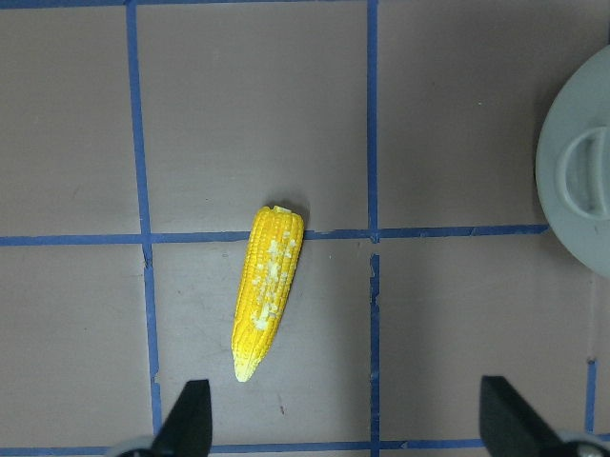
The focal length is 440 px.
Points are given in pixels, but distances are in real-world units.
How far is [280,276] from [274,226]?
50 mm

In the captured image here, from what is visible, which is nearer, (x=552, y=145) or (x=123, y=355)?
(x=552, y=145)

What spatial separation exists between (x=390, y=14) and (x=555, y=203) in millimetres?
243

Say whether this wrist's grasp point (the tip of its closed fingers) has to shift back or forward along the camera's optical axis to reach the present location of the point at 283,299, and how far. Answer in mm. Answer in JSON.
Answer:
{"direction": "forward", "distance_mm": 278}

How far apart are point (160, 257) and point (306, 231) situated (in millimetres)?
156

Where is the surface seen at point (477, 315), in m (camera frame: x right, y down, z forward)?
(0.184, 0.092, 0.476)

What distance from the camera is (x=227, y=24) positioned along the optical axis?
1.442 feet

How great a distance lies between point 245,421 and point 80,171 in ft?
1.051

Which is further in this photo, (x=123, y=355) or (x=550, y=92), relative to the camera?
(x=123, y=355)

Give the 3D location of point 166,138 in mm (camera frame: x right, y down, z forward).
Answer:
(-145, -94, 452)

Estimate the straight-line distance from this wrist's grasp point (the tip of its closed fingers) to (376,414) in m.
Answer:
0.366

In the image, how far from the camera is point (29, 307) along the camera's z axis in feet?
1.549

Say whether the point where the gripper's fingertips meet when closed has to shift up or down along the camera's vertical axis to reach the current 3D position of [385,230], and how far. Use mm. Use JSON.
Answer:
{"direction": "up", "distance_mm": 57}

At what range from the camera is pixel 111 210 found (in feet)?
1.511

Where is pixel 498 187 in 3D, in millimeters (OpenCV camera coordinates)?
(199, -45, 460)

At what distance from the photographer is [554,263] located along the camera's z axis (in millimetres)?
470

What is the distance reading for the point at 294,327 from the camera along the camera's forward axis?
0.477 m

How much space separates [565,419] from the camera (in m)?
0.491

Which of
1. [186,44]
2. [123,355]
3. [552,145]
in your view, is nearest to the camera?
[552,145]

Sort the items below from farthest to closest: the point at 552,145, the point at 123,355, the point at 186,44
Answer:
the point at 123,355
the point at 186,44
the point at 552,145

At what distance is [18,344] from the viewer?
1.565 feet

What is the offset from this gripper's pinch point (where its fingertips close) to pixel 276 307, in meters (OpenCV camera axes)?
(-0.043, 0.019, 0.273)

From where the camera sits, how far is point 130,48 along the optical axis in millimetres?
441

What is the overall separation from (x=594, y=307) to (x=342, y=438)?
30.9cm

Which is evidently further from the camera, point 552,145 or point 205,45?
point 205,45

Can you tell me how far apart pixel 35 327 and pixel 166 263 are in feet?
0.523

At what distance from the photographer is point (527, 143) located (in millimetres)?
455
